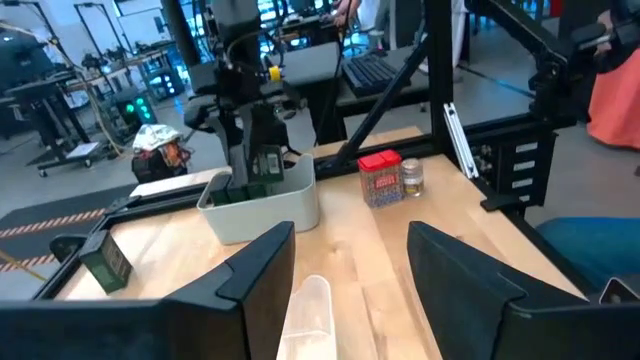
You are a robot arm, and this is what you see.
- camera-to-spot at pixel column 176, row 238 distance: 60 centimeters
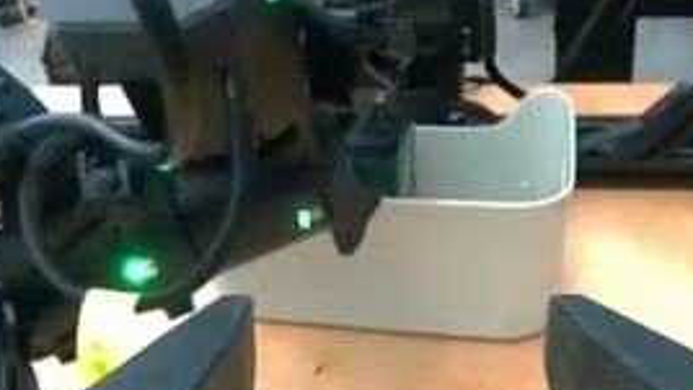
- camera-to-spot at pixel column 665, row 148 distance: 53 centimeters
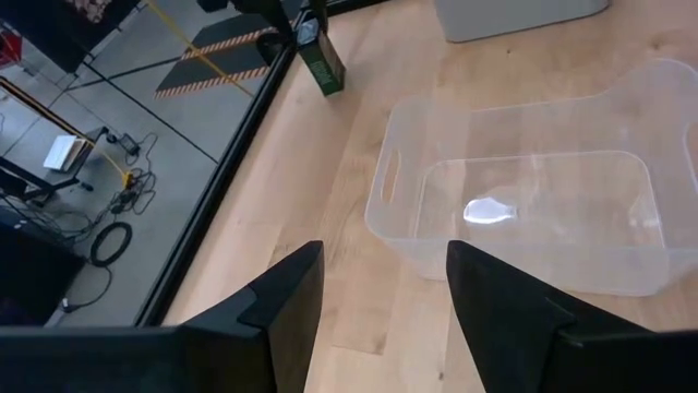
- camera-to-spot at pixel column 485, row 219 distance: 30 centimeters
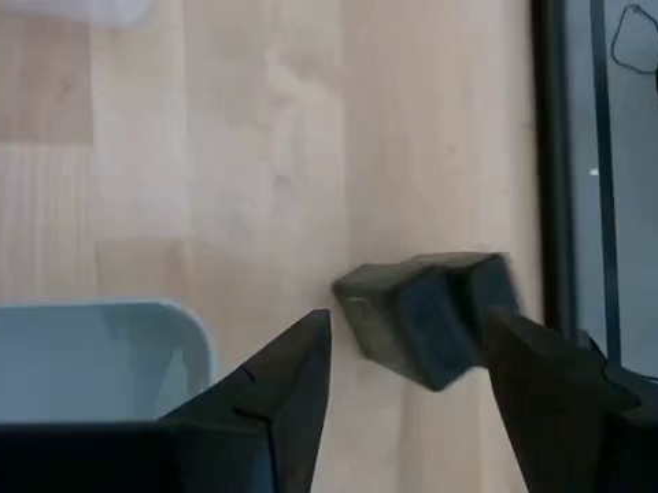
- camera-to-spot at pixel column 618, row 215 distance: 151 centimeters
